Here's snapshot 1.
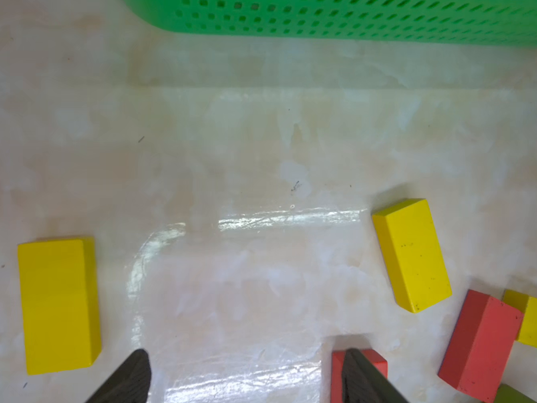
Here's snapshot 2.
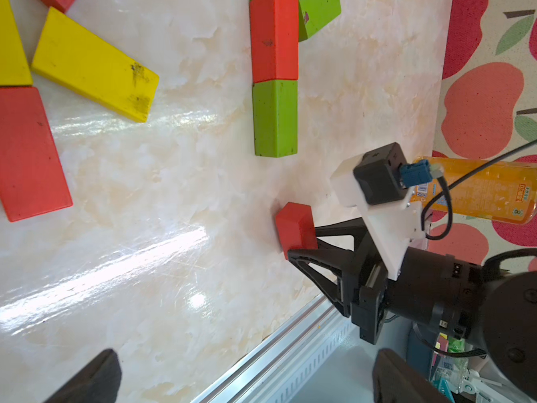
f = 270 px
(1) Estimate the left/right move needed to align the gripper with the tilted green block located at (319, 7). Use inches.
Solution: Right 2.5 inches.
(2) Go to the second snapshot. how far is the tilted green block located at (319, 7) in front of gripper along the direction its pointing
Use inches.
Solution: 9.0 inches.
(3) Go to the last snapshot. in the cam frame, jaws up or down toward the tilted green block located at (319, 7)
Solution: Up.
